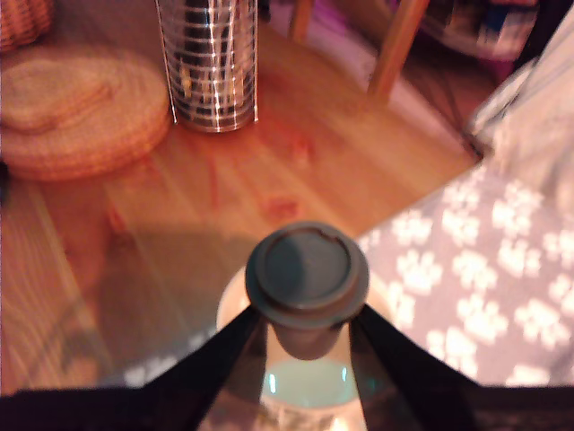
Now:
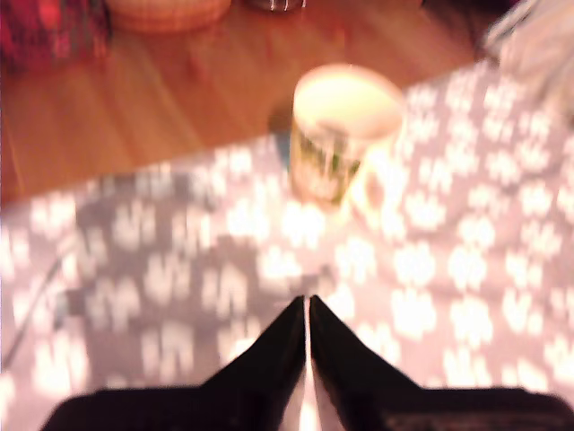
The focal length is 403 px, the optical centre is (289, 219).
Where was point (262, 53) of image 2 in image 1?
[205, 192]
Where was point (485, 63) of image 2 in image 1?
[484, 169]
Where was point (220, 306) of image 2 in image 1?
out of view
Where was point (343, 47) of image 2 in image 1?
[306, 169]
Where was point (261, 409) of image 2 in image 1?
on the gripper
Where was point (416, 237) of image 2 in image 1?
out of view
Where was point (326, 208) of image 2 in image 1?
out of view
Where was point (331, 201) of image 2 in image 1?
out of view
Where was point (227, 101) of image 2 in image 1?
[155, 275]
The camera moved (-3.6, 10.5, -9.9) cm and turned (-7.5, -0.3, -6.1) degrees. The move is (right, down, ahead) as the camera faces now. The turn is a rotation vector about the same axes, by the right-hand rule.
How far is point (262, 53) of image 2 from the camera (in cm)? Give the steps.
Match in image 1: (205, 192)
Lens distortion: small
With the camera's turn undone = (205, 192) rotated by (7.5, 0.3, 6.1) degrees = (212, 129)
Disparity in y = 129 - 53 = 76 px
Pixels from centre = 129 - 219 = -90 px
Depth = (focal length * move down - pixels from centre * move ahead) / disparity = (403 * 10.5 - (-90) * (-9.9)) / 76 = (4231.5 - 891) / 76 = 3340.5 / 76 = 44.0 cm
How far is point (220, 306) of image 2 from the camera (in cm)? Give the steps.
Match in image 1: out of view, so can't triangulate
Estimated depth ~ 27.2 cm
